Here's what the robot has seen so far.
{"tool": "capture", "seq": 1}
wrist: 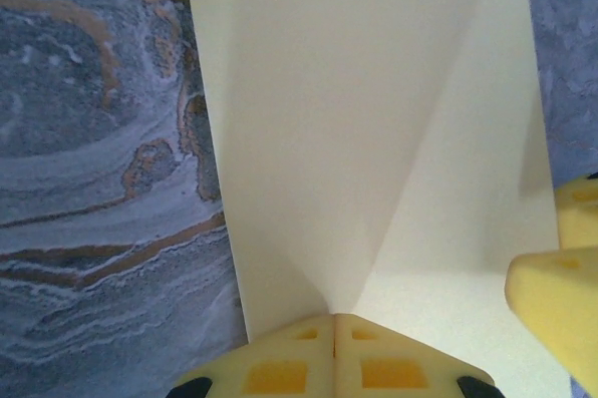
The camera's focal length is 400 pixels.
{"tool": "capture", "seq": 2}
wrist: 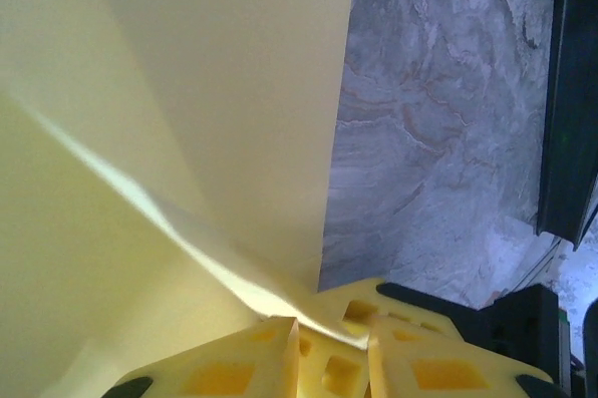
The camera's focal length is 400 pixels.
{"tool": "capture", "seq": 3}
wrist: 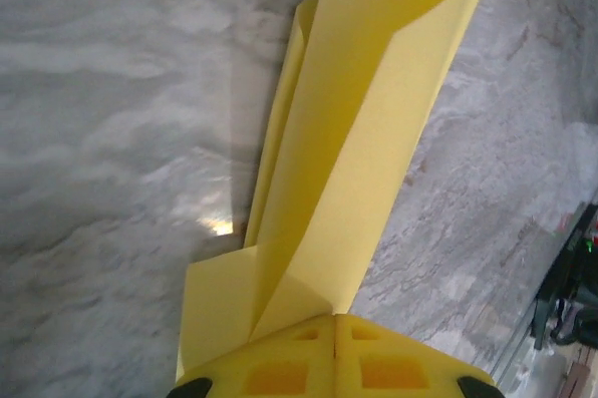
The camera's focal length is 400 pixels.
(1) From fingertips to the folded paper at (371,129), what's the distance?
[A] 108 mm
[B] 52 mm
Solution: B
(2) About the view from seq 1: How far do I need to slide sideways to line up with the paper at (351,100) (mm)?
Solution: 4 mm right.
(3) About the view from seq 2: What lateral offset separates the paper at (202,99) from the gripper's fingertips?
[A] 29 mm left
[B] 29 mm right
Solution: A
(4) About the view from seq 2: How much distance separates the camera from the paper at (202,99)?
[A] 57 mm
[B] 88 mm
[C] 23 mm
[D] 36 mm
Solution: B
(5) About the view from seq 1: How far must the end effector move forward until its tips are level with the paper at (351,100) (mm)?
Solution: 16 mm.
